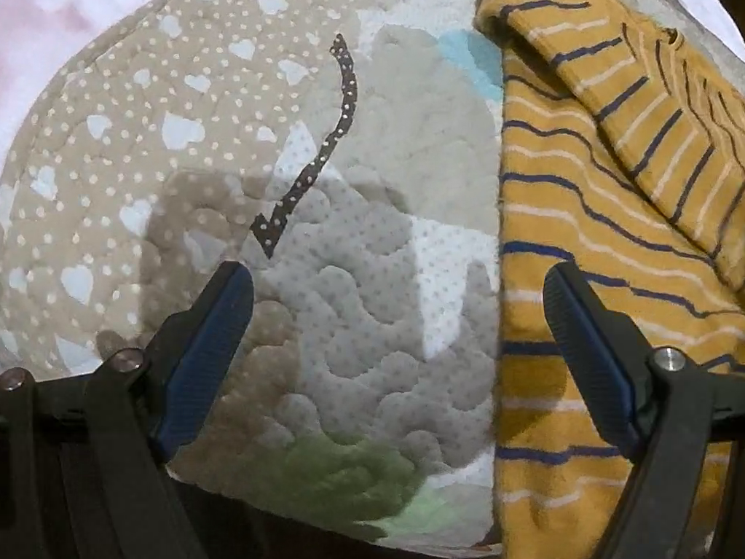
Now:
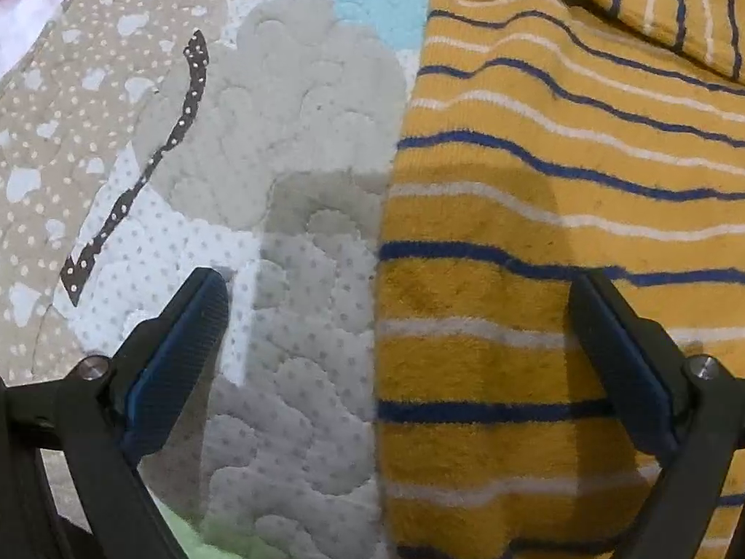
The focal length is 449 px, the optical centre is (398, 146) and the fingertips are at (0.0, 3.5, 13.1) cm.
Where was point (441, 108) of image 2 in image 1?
[532, 156]
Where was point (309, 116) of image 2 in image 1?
[435, 136]
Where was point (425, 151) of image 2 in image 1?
[524, 183]
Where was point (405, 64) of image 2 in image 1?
[492, 111]
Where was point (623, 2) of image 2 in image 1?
[611, 115]
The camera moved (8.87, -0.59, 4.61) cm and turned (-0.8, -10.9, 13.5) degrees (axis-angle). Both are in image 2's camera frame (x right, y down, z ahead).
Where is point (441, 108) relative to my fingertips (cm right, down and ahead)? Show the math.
Match in image 1: (532, 156)
Lens distortion: small
Corrected for the turn = (532, 156) rotated by (0.8, 10.9, -13.5) degrees = (629, 106)
Parallax in x = 629 - 441 = 188 px
Pixels from centre = 629 - 398 = 231 px
Depth = (focal length * move right - pixels from centre * move ahead) / parallax = (449 * 8.87 - 231 * 4.61) / 188 = (3982.63 - 1064.91) / 188 = 2917.72 / 188 = 15.5 cm
Right of the camera = (x - centre x) * depth / focal length = (441 - 398) * 15.5 / 449 = 1.5 cm
Down from the camera = (y - centre y) * depth / focal length = (108 - 146) * 15.5 / 449 = -1.3 cm
From the fingertips = (right, down, depth) - fingertips = (1.5, -1.3, 15.5) - (0.0, 3.5, 13.1) = (1.5, -4.8, 2.4) cm
Between the fingers? no
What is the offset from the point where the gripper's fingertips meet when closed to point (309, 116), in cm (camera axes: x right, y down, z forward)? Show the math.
Match in image 1: (435, 136)
Lens distortion: small
Corrected for the turn = (435, 136) rotated by (0.8, 10.9, -13.5) degrees = (518, 110)
Parallax in x = 518 - 309 = 209 px
Pixels from centre = 518 - 398 = 120 px
Depth = (focal length * move right - pixels from centre * move ahead) / parallax = (449 * 8.87 - 120 * 4.61) / 209 = (3982.63 - 553.2) / 209 = 3429.43 / 209 = 16.4 cm
Right of the camera = (x - centre x) * depth / focal length = (309 - 398) * 16.4 / 449 = -3.3 cm
Down from the camera = (y - centre y) * depth / focal length = (116 - 146) * 16.4 / 449 = -1.1 cm
From the fingertips = (right, down, depth) - fingertips = (-3.3, -1.1, 16.4) - (0.0, 3.5, 13.1) = (-3.3, -4.6, 3.3) cm
Between the fingers? no
